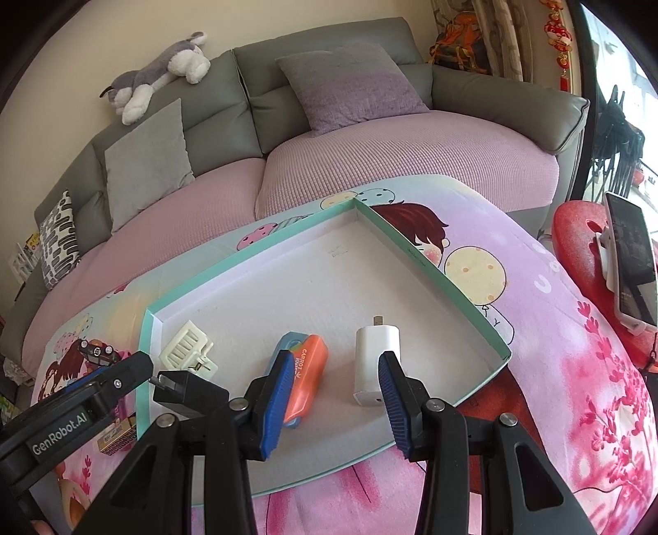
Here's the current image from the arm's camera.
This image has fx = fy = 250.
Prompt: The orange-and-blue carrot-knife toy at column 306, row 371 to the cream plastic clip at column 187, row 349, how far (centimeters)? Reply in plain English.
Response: The vector from the orange-and-blue carrot-knife toy at column 306, row 371 to the cream plastic clip at column 187, row 349 has a length of 12 cm.

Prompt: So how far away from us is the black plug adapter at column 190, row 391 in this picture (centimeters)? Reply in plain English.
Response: The depth of the black plug adapter at column 190, row 391 is 15 cm.

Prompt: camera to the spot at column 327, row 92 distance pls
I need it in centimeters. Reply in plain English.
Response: The spot at column 327, row 92 appears at a camera distance of 60 cm.

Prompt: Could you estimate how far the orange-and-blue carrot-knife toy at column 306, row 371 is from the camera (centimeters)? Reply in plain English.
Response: Along the camera's viewing axis, the orange-and-blue carrot-knife toy at column 306, row 371 is 17 cm out.

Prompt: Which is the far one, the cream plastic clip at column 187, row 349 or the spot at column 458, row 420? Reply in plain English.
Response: Of the cream plastic clip at column 187, row 349 and the spot at column 458, row 420, the one with the larger depth is the cream plastic clip at column 187, row 349.

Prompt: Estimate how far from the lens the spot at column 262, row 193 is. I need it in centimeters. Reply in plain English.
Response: The camera depth at the spot at column 262, row 193 is 51 cm.

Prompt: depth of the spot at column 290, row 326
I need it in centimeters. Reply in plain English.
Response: From the viewpoint of this photo, the spot at column 290, row 326 is 22 cm away.

